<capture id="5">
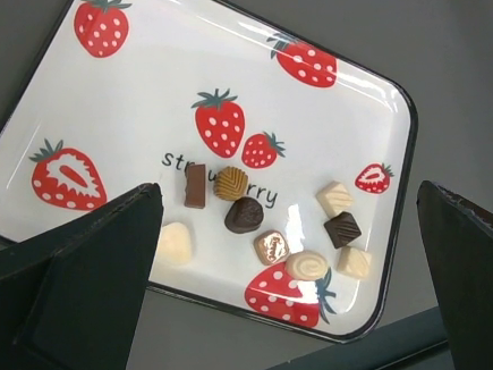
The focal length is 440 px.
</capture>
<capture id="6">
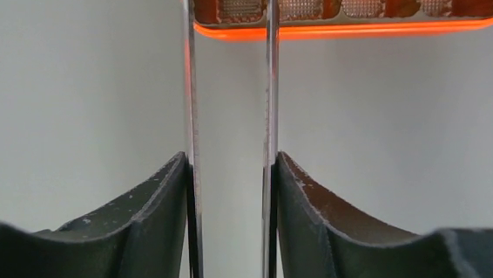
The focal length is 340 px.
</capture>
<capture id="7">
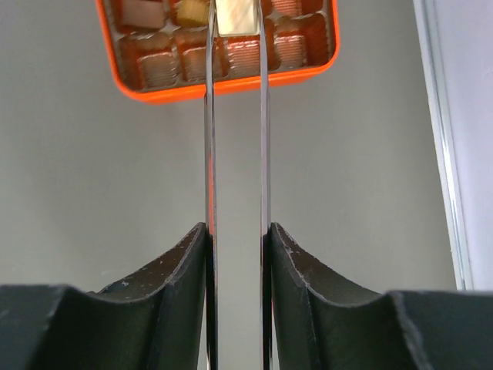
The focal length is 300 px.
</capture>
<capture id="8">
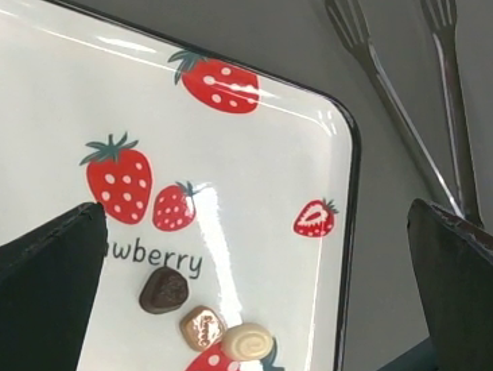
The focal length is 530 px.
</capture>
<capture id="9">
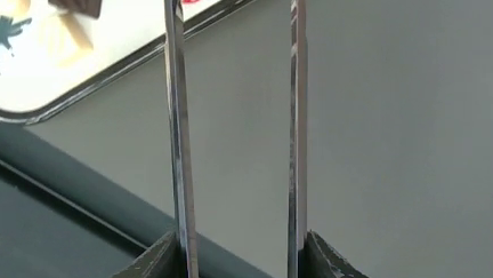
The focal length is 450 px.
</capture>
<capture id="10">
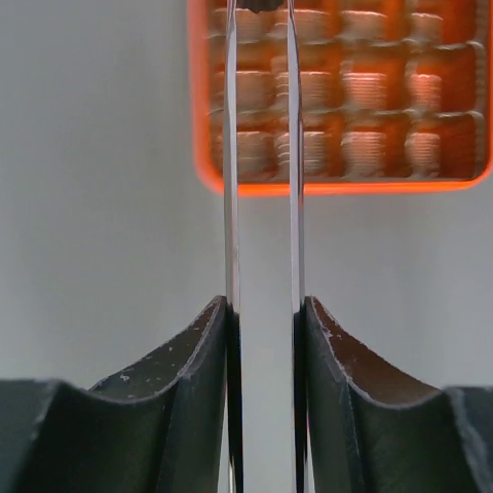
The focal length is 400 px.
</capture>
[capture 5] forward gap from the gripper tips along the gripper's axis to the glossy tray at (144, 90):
19.8 centimetres.
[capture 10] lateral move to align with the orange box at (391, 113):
8.5 centimetres right.
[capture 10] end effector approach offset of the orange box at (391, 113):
17.5 centimetres.
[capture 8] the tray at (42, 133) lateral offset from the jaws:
14.5 centimetres left.
